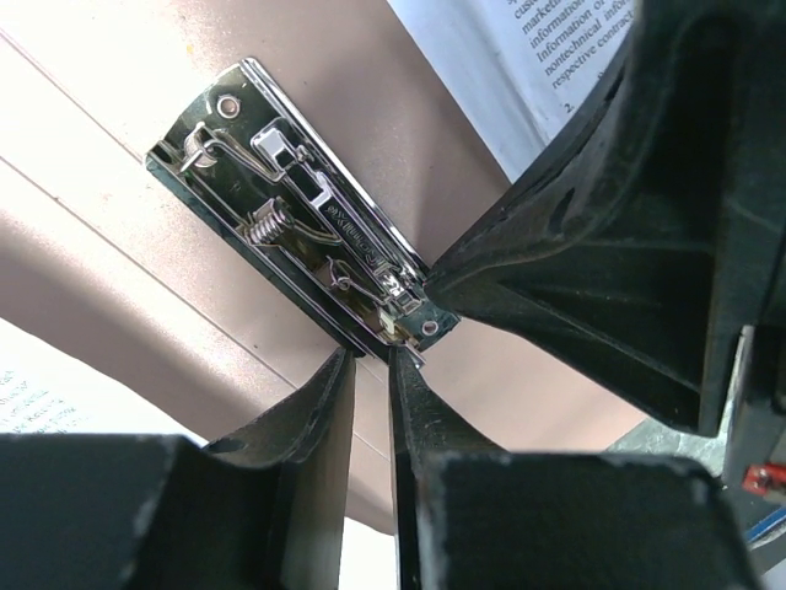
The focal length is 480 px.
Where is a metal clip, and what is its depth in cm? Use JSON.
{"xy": [241, 156], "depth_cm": 11.9}
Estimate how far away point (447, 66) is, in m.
0.12
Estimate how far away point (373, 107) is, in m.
0.12
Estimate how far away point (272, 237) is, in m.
0.13
